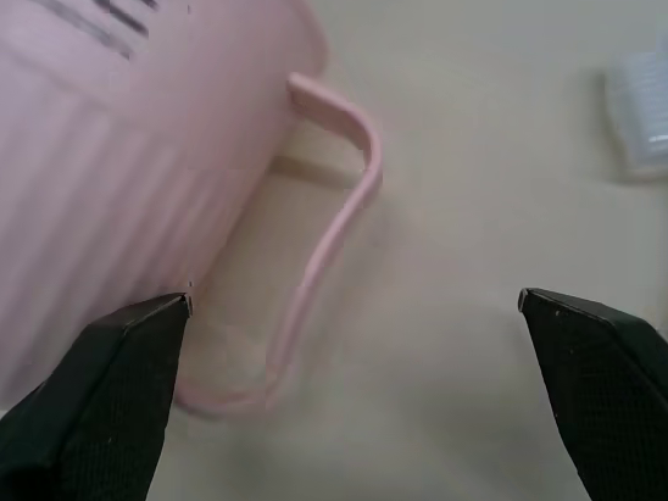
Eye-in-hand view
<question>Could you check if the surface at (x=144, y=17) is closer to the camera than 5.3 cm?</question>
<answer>no</answer>
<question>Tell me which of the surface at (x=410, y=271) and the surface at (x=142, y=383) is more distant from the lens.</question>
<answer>the surface at (x=410, y=271)</answer>
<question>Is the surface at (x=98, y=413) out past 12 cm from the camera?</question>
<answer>no</answer>
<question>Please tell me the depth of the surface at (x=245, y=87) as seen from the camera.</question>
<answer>10.2 cm</answer>
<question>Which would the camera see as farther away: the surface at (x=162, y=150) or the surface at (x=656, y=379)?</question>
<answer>the surface at (x=162, y=150)</answer>
